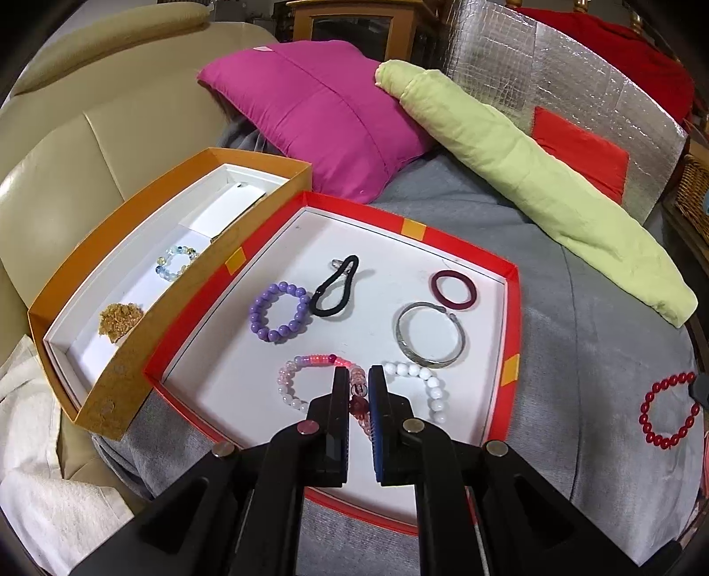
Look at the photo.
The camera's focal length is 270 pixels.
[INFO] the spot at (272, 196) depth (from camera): 25.6 centimetres
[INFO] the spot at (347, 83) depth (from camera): 32.4 centimetres
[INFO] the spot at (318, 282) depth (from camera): 25.5 centimetres
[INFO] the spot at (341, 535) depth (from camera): 13.4 centimetres
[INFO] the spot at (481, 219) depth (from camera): 36.5 centimetres
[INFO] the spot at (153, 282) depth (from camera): 23.7 centimetres
